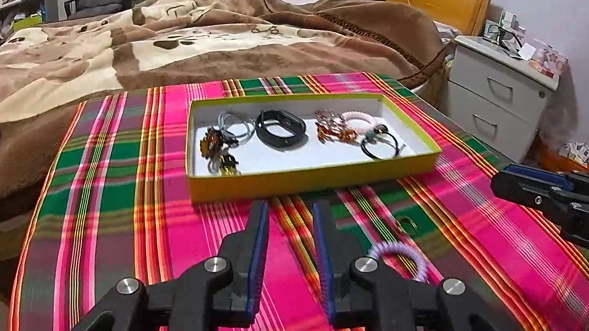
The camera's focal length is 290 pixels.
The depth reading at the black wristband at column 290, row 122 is 36.7 cm.
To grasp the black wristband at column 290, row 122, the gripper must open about 6.2 cm.
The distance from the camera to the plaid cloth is 22.6 cm.
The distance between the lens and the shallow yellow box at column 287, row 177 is 26.3 cm.
